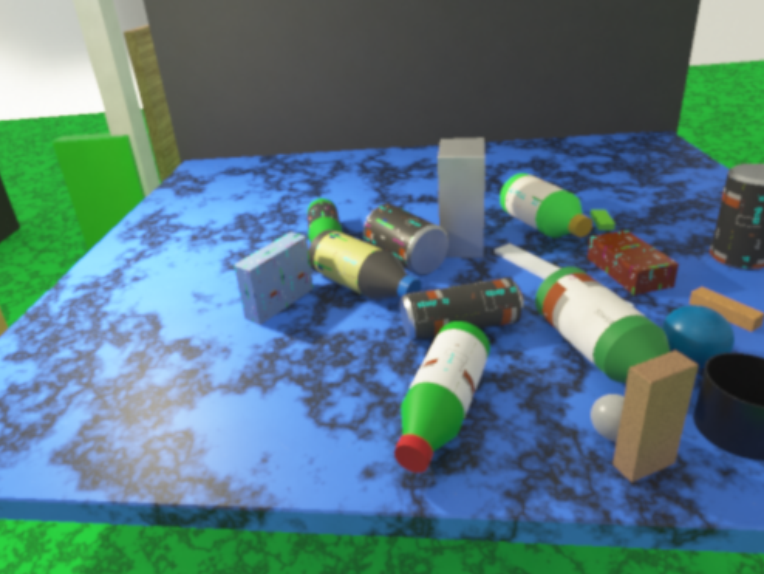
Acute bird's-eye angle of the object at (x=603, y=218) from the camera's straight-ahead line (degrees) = 6
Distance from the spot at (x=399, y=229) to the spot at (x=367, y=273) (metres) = 0.098
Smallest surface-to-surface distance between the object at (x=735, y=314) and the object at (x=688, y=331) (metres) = 0.062
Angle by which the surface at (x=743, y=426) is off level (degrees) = 90
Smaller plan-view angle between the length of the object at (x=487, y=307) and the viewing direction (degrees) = 80
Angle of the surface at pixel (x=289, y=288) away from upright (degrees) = 0
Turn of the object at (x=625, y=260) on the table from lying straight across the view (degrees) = 76
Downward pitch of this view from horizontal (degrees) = 32
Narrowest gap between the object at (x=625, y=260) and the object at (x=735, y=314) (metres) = 0.031
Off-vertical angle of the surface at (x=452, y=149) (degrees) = 89
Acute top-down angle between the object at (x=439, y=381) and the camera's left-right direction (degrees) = 67
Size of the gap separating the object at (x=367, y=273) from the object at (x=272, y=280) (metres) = 0.013
